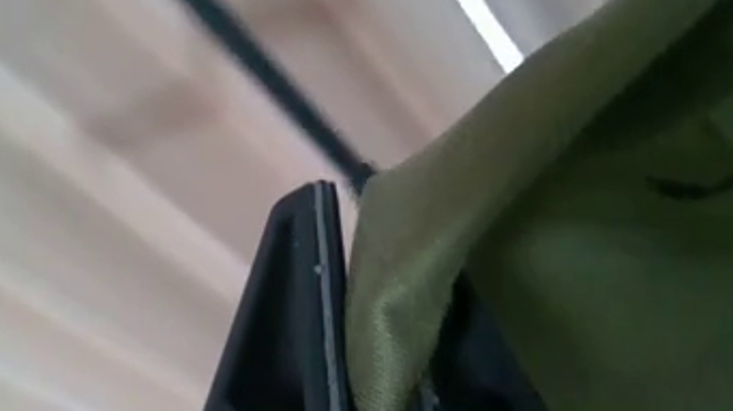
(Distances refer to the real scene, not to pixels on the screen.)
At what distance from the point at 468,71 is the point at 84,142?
423mm

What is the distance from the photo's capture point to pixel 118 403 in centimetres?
107.1

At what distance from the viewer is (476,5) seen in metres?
0.70

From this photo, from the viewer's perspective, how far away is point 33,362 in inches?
38.61

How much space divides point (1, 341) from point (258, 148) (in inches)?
19.39

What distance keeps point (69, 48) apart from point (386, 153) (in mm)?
371

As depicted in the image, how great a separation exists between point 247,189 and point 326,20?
0.23 meters

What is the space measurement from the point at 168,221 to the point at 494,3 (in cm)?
44.7

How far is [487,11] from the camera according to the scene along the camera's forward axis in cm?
71.0

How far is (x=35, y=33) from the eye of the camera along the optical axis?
662mm

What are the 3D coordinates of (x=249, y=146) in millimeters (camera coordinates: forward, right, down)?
(810, -138, -68)

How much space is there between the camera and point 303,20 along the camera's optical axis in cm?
71.8

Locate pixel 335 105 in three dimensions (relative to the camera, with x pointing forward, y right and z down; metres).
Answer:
(0.781, -0.037, -0.110)

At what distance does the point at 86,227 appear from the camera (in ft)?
2.78

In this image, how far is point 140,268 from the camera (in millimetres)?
904

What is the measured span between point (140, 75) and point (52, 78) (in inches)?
3.48

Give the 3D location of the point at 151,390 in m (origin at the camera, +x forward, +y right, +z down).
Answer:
(1.062, -0.341, 0.293)

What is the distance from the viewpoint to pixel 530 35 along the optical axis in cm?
73.5
